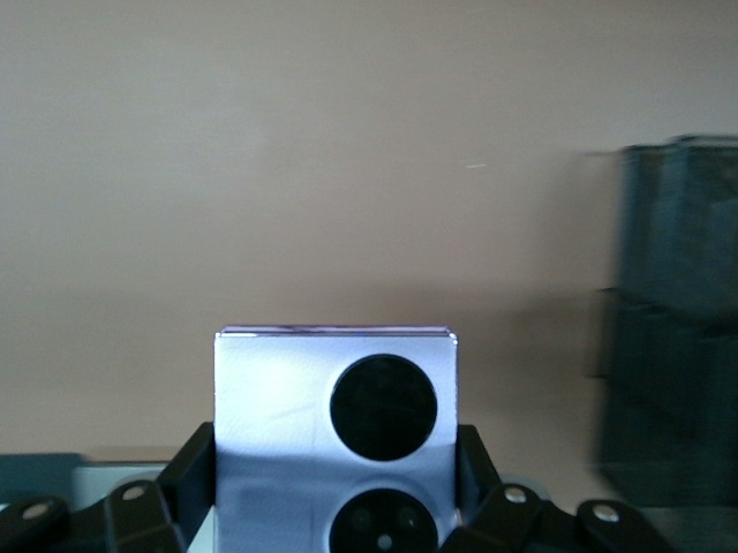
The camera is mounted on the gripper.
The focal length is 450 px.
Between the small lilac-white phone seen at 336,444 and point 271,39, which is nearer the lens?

The small lilac-white phone seen at 336,444.

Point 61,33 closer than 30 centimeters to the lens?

Nope.

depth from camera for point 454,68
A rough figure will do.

40 centimeters.

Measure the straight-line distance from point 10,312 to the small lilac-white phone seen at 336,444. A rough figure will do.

43 centimeters.

